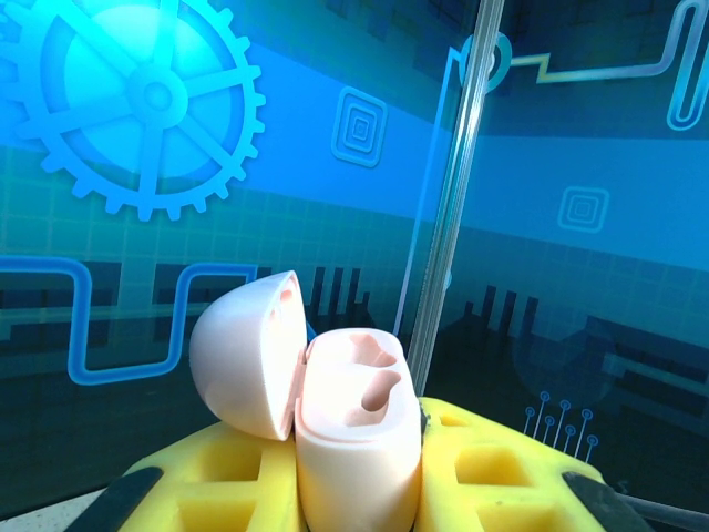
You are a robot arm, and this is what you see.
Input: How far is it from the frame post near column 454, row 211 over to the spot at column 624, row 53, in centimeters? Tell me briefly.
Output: Best guess: 39.2 cm.
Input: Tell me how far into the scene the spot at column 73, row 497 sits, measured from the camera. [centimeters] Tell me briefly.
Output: 52.1 cm.
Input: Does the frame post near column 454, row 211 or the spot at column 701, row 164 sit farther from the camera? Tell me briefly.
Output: That would be the frame post near column 454, row 211.
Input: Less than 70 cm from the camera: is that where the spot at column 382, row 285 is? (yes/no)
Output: no
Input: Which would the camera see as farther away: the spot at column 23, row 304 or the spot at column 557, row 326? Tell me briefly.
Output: the spot at column 557, row 326
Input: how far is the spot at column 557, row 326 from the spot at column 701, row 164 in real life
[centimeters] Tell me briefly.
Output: roughly 33.1 cm
